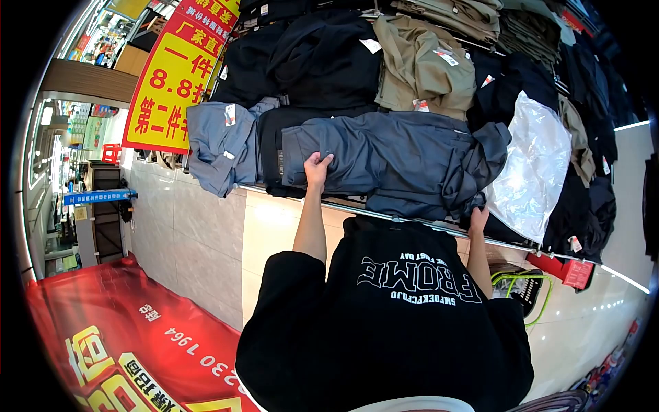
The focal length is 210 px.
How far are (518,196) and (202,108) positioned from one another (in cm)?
123.4

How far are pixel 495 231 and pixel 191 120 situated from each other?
124.9 centimetres

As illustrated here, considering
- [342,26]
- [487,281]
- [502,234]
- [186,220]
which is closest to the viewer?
[487,281]

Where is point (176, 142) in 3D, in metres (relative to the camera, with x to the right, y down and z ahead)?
(-0.701, -0.280, 0.686)

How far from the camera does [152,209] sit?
6.369 feet

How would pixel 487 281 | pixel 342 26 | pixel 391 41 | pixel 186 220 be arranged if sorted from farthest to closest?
1. pixel 186 220
2. pixel 391 41
3. pixel 342 26
4. pixel 487 281

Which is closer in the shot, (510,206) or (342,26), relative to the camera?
(342,26)

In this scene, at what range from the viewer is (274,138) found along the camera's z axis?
0.669 meters

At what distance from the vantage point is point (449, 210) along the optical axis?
635 mm

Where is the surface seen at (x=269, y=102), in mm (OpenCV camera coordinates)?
(-262, -402, 711)

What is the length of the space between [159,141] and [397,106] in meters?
0.932

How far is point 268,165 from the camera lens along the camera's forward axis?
701mm

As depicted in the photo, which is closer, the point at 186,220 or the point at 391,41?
the point at 391,41

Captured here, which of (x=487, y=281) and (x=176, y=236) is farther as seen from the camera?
(x=176, y=236)

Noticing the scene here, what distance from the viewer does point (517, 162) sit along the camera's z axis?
1.527ft

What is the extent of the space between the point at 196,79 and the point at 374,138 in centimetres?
83.2

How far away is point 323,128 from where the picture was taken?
0.592 metres

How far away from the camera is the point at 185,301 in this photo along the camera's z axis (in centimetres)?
184.9

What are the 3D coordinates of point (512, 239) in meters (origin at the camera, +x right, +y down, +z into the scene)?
(0.608, 0.110, 0.542)

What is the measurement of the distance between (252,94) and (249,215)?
3.810 feet

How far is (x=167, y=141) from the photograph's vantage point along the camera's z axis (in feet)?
2.093

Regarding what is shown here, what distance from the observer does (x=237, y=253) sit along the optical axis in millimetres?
1698

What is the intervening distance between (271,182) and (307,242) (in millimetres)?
338
